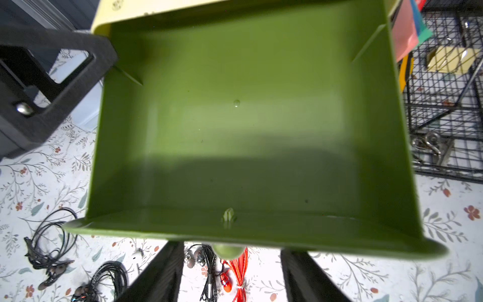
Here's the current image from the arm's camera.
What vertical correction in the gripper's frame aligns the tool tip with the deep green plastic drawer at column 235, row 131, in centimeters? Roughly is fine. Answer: 4 up
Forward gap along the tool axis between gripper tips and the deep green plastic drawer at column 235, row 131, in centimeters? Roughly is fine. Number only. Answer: 7
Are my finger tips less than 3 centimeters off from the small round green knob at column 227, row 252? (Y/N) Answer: Y
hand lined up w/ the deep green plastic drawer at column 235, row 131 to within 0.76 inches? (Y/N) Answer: N
